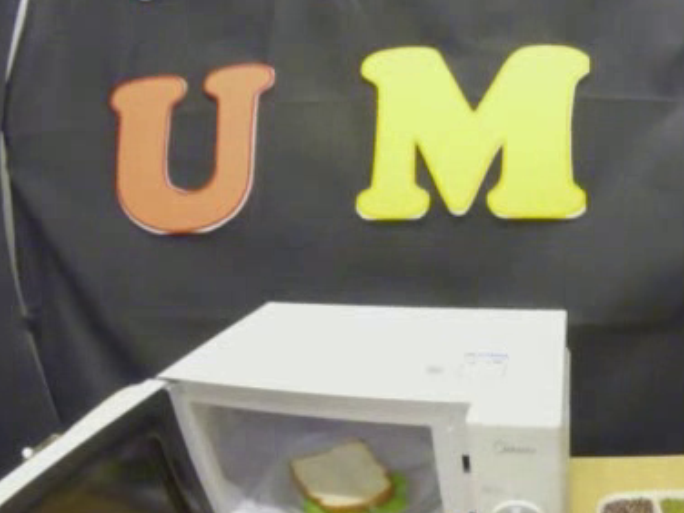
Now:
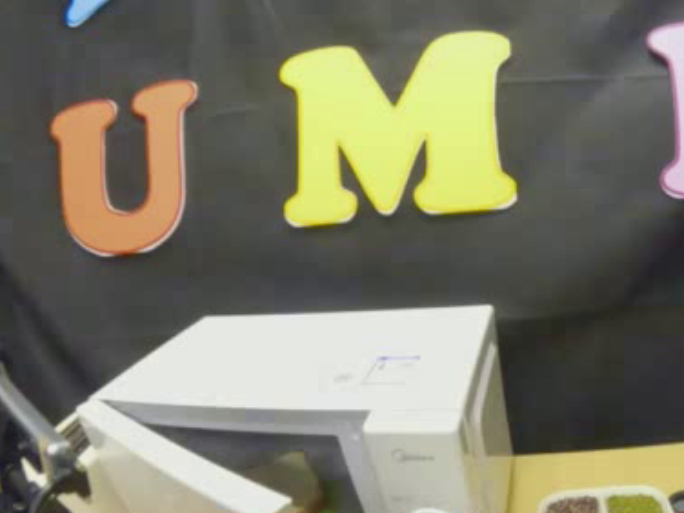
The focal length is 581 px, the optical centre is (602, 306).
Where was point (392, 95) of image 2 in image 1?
[472, 100]
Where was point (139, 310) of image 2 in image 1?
[188, 289]
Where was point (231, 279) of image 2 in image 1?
[288, 265]
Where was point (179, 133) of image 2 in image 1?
[251, 117]
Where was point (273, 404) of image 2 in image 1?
[360, 393]
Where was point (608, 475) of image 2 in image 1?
[661, 479]
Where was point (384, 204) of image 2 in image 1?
[457, 205]
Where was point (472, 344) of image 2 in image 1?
[556, 347]
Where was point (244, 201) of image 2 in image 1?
[314, 190]
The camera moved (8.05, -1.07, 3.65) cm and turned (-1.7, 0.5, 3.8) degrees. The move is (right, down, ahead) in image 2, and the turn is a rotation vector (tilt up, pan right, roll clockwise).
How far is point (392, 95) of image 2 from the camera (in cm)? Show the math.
Match in image 1: (472, 100)
Lens distortion: too large to triangulate
Depth by eye ≈ 76.9 cm
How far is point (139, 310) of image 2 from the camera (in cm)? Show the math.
Match in image 1: (188, 289)
Lens distortion: too large to triangulate
Depth by eye ≈ 74.5 cm
